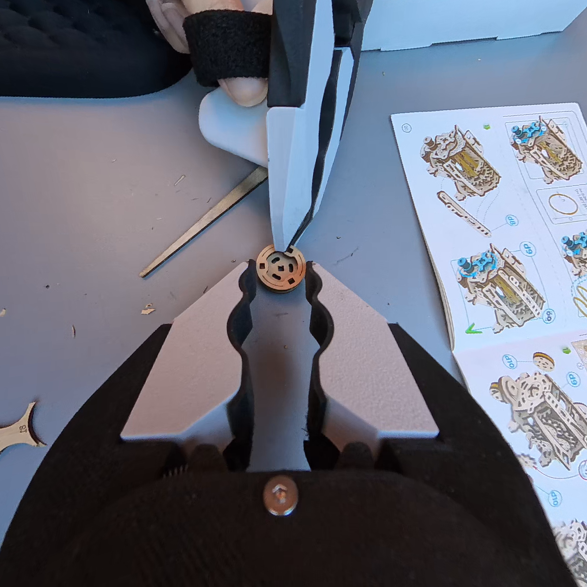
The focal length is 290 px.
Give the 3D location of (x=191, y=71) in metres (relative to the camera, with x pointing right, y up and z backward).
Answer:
(-0.065, 0.140, -0.182)

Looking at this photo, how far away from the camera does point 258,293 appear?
6.33 inches

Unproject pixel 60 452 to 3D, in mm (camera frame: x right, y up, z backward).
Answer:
(-48, -32, -59)

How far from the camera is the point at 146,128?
17.0 cm

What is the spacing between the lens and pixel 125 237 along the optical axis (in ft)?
0.515

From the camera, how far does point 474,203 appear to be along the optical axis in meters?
0.187

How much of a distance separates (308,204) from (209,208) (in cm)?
6.0

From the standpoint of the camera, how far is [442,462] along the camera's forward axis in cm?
6.0

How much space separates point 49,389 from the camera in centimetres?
13.9

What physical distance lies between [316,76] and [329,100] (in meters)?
0.030

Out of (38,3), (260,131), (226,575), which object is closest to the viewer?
(226,575)

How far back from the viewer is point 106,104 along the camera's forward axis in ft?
0.556

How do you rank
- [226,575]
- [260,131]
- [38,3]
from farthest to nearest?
[38,3], [260,131], [226,575]

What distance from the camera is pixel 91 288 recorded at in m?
0.150

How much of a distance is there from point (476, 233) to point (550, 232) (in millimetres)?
49

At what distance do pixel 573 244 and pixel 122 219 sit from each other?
0.879ft

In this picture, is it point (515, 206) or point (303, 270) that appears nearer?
point (303, 270)

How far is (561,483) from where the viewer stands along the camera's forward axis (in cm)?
16.0

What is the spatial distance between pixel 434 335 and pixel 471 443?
0.377ft

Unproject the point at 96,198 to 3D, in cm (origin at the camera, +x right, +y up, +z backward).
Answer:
(-10.9, 5.3, -15.9)

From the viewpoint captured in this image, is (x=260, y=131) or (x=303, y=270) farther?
(x=303, y=270)

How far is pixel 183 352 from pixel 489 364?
0.165m
